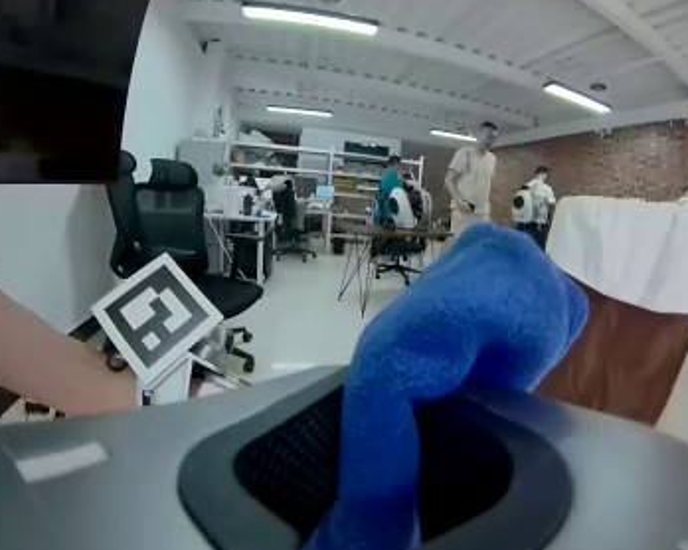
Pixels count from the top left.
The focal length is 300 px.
Of the two, the cloth at (431, 341) and the point at (307, 329), which one is farther back? the point at (307, 329)
depth of the point at (303, 337) 7 feet
farther from camera: the point at (335, 80) or the point at (546, 30)? the point at (335, 80)
What distance is the point at (220, 22) from the camera at? 8 feet
Can you see whether the point at (584, 58) or the point at (639, 260) is farther from the camera? the point at (584, 58)
Report the point-to-point distance between the cloth at (431, 341) and the point at (584, 58). 14 feet
